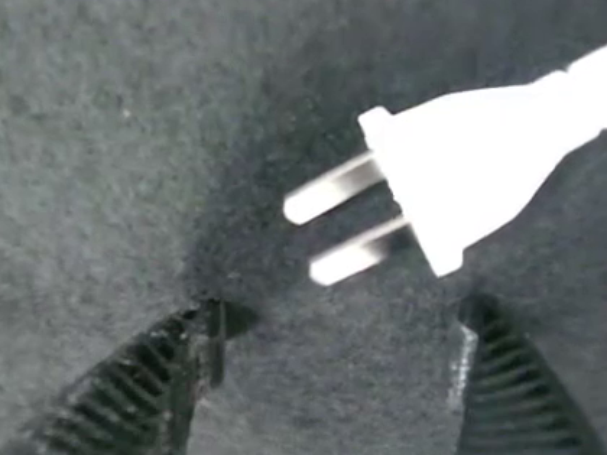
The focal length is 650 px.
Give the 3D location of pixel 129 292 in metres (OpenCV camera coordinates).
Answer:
(-0.031, 0.012, 0.115)

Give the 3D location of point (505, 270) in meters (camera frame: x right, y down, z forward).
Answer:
(0.034, 0.007, 0.113)

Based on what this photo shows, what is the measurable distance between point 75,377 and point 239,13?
0.251 ft

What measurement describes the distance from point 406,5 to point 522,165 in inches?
1.13

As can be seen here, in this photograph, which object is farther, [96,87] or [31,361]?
[31,361]

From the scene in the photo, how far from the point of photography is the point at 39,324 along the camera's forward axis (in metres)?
0.119

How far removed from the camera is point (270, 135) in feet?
0.324

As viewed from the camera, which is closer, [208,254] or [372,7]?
[372,7]

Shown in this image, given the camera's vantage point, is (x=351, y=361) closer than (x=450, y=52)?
No

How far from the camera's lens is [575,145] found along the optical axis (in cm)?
9.9

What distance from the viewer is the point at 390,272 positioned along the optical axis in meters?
0.113

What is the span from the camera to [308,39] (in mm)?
91

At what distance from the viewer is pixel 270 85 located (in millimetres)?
95

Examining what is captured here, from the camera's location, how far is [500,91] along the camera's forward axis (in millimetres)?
95

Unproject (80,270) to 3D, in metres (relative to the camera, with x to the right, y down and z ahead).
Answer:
(-0.039, 0.008, 0.112)

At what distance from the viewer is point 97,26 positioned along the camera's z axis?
9.0 centimetres

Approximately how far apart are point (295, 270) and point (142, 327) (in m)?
0.031

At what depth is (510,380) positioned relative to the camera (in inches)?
4.00

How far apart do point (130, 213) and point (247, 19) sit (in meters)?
0.037
